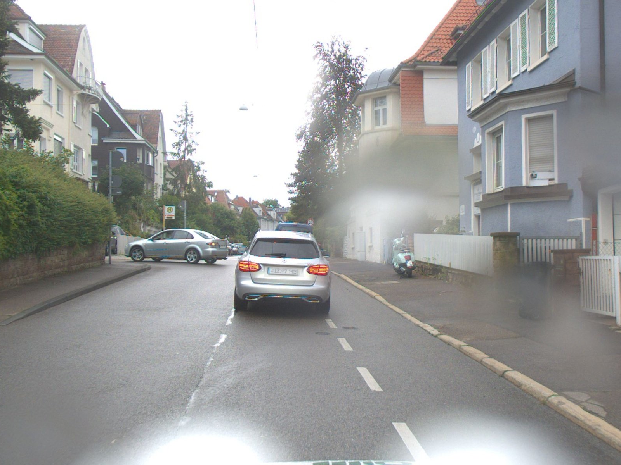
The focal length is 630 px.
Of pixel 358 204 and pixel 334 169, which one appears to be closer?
pixel 358 204

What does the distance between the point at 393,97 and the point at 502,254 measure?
63.7ft

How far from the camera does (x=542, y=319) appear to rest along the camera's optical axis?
10153mm

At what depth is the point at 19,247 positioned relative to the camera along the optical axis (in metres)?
13.5

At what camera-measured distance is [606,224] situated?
13.5m

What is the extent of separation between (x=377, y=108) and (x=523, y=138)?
17.7m

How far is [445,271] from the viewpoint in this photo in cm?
1798

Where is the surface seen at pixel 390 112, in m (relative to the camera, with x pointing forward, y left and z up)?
(31.61, -4.07, 5.79)

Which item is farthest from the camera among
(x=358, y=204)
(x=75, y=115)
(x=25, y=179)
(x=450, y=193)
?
(x=75, y=115)

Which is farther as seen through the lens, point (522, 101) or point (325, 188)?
point (325, 188)

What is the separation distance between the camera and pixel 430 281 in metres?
17.2

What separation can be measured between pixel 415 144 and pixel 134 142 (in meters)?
44.7

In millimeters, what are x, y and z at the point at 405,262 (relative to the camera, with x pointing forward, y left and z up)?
(19697, -3001, -907)

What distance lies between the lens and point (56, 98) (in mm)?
39194

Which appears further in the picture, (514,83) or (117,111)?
(117,111)

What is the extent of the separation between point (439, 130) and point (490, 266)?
590 inches

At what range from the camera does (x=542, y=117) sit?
593 inches

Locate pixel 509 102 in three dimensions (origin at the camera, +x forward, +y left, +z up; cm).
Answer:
(1543, -495, 309)

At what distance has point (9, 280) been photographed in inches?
535

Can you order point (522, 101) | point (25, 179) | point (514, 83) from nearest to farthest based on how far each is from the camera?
point (25, 179) → point (522, 101) → point (514, 83)

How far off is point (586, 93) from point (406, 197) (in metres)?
14.9

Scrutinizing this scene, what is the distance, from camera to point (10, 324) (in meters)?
9.74

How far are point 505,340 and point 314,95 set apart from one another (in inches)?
1313
